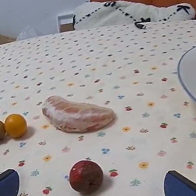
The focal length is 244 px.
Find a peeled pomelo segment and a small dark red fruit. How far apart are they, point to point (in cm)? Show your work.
Peeled pomelo segment: at (78, 113), depth ~ 23.7 cm
Small dark red fruit: at (86, 176), depth ~ 17.3 cm
Offset across the image ~ 4.7 cm
Depth offset = 23.7 - 17.3 = 6.4 cm
Distance = sqrt(offset across the image**2 + depth offset**2) = sqrt(4.7**2 + 6.4**2) = 7.9 cm
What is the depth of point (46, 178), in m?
0.20
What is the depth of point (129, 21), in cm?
81.5
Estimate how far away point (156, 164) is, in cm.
19.2
